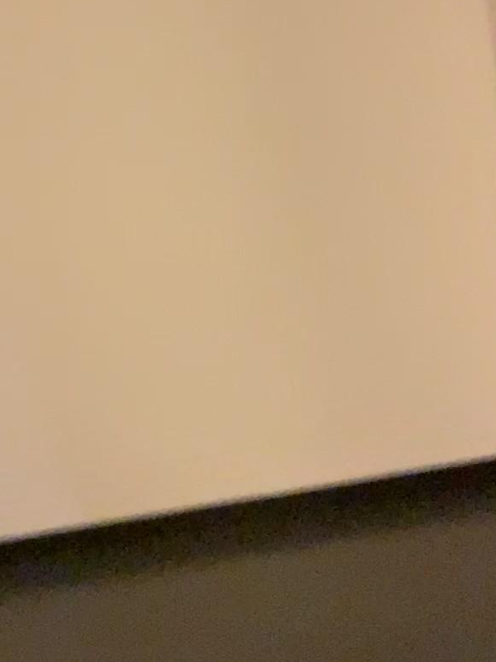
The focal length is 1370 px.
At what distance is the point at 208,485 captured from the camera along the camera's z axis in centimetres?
466

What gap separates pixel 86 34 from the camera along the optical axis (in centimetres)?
438

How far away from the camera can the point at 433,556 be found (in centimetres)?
427

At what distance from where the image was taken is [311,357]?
461 centimetres

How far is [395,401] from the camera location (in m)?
4.67

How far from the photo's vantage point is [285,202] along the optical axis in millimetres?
4520

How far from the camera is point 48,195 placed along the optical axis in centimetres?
444

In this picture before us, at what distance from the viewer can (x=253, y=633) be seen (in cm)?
387

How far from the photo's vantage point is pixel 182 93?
14.6 ft
